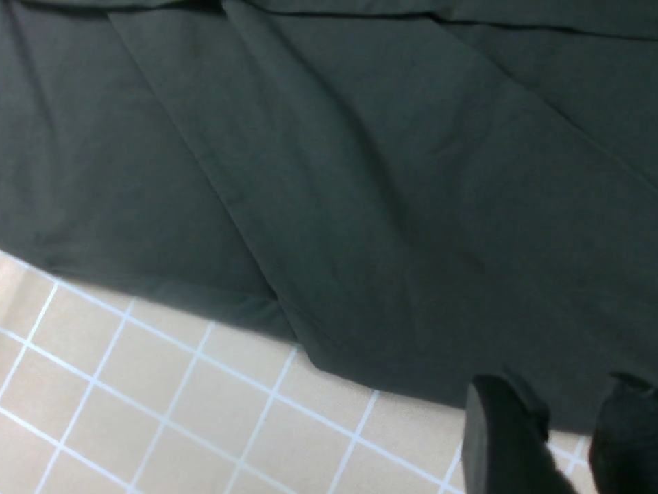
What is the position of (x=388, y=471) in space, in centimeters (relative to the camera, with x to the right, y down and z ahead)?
(3.0, 11.3, 31.2)

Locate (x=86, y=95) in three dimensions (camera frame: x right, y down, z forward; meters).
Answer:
(-0.149, -0.093, 0.385)

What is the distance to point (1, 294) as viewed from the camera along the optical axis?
372 mm

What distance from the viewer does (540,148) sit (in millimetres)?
323

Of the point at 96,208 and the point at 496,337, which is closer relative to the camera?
the point at 496,337

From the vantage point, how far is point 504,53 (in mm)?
336

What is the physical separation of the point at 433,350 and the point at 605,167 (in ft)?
0.414

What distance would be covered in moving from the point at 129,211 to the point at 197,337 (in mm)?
86

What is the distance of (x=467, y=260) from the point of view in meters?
0.319

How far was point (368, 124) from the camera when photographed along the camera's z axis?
0.344 meters

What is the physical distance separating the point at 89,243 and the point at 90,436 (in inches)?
4.32

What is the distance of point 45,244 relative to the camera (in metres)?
0.371

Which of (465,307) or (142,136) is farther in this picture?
(142,136)

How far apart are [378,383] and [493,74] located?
0.570ft

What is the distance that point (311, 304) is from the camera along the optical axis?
328 mm

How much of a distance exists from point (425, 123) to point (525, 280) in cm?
9.8

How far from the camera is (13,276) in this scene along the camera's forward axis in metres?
0.373

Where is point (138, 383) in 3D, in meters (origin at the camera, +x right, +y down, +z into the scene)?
(-0.106, 0.076, 0.345)

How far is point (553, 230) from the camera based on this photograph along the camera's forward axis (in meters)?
0.315

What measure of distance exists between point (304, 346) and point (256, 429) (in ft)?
0.170
